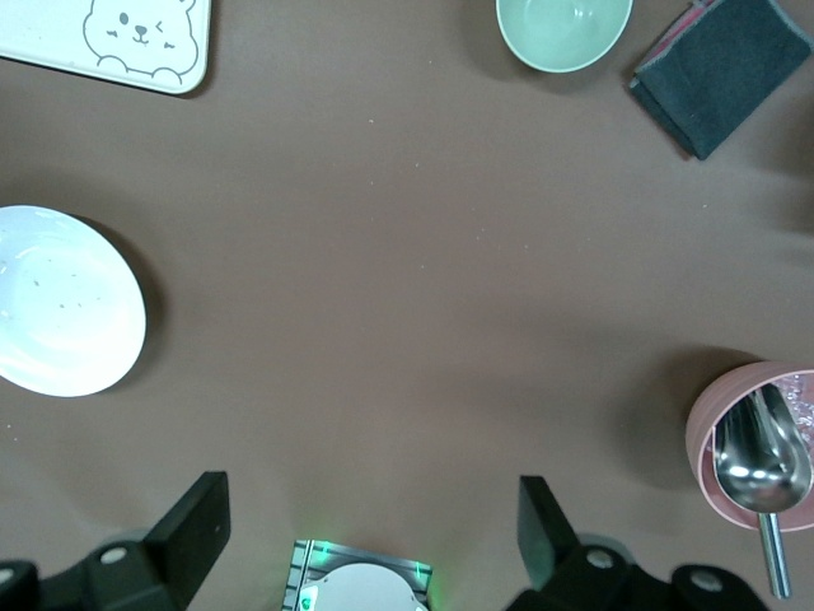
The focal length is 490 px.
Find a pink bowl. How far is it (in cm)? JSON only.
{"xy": [747, 378], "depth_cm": 51.9}
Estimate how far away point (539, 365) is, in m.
0.596
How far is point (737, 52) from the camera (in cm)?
47.7
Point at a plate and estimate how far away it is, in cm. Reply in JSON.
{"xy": [71, 302], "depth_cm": 57.8}
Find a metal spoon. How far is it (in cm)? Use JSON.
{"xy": [761, 452], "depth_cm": 54.4}
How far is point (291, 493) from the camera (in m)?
0.661
